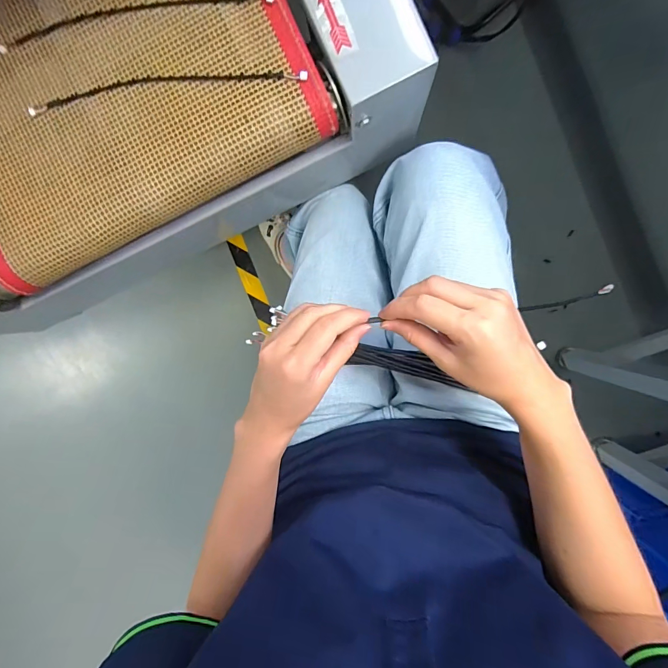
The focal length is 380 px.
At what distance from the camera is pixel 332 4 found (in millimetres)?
332

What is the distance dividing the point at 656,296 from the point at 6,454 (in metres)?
2.299

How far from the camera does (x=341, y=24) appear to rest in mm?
332

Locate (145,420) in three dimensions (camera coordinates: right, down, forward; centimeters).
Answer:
(-96.4, 43.9, 190.2)

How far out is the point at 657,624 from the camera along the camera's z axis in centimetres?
27.7

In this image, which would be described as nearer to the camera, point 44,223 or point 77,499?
point 44,223

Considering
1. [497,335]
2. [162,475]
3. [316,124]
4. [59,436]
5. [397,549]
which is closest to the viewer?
[497,335]

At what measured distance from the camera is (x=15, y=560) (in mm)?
1556

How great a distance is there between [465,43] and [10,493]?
7.583ft

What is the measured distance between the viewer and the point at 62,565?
166.1cm

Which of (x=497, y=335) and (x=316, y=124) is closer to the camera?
(x=497, y=335)

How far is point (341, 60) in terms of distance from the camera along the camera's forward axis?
1.104ft

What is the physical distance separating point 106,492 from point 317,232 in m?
1.921

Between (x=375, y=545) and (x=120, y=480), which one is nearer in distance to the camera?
(x=375, y=545)

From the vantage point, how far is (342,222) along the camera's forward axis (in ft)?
1.614

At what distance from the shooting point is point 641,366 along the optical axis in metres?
0.865

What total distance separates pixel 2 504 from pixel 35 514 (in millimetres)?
138

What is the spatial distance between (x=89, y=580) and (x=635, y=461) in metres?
2.145

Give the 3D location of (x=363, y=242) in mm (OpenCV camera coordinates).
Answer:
(38, -121, 494)

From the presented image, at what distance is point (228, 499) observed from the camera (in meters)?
0.317

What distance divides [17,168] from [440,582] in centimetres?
53.3

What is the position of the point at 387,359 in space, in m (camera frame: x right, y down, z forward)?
(0.059, 0.028, 0.423)

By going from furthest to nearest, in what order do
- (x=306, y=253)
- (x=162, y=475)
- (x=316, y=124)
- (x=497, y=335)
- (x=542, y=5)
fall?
(x=162, y=475)
(x=542, y=5)
(x=306, y=253)
(x=316, y=124)
(x=497, y=335)
